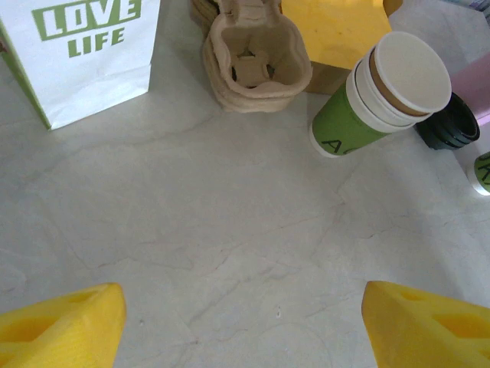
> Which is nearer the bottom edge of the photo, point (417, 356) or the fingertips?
Point (417, 356) is closer to the bottom edge than the fingertips.
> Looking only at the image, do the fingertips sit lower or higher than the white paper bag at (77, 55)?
The fingertips are lower in the image.
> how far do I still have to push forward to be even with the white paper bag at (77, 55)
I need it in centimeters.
Approximately 18.2 centimeters.
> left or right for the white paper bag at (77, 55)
Hmm, left.
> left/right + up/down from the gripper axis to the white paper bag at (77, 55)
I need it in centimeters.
You'd move 12.6 centimeters to the left and 6.1 centimeters up.
